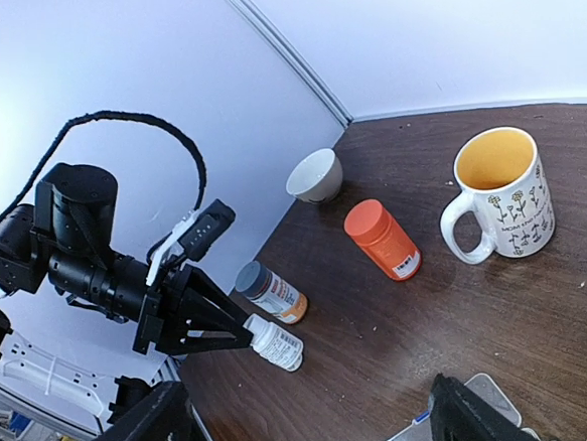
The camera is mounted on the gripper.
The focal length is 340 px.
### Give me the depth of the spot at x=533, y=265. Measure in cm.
30.4 cm

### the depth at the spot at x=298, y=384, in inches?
16.9 in

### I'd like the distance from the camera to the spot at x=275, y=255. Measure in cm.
66.8 cm

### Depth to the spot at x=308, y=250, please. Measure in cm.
60.6 cm

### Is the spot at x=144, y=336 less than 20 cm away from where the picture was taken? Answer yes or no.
no

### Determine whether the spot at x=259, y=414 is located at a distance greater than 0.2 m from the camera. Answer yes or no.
yes

